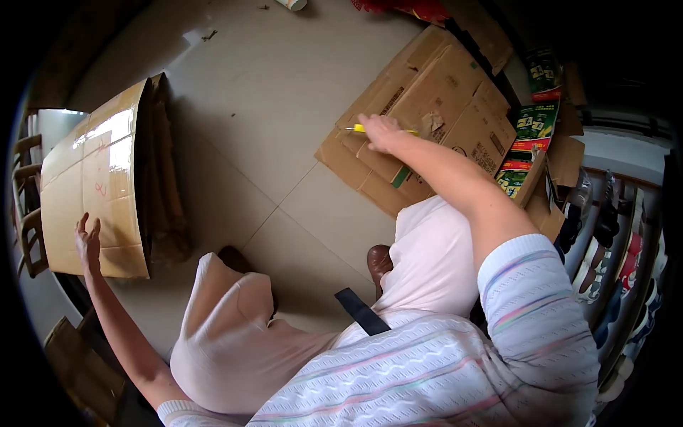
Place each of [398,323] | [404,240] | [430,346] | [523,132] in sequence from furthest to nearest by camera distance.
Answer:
[523,132], [404,240], [398,323], [430,346]

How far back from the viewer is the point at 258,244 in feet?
1.803

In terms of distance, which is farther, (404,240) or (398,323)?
(404,240)

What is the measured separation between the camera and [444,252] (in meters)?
0.303

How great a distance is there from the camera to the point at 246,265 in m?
0.547

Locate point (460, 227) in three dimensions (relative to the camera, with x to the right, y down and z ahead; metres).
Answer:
(0.171, 0.032, 0.293)

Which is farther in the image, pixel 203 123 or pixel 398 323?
pixel 203 123

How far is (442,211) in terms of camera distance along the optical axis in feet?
1.044

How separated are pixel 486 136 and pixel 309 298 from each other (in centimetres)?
73.7

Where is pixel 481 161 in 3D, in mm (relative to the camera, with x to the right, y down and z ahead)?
(432, -142, 587)

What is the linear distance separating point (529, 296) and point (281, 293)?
587 millimetres

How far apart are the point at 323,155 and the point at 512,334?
506 mm

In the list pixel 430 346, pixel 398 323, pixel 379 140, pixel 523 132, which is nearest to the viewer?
pixel 430 346

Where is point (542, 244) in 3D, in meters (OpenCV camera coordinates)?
(0.176, 0.035, 0.134)

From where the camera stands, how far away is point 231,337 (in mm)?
213

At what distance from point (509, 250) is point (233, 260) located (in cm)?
60.2

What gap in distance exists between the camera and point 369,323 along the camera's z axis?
1.031 feet

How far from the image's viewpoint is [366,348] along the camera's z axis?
0.730 feet

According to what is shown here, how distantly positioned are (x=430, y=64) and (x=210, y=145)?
62.4 cm

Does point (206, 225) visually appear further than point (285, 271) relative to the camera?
No

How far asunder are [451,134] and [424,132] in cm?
9.4

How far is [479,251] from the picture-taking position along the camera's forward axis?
0.642 feet

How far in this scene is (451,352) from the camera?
0.156 metres
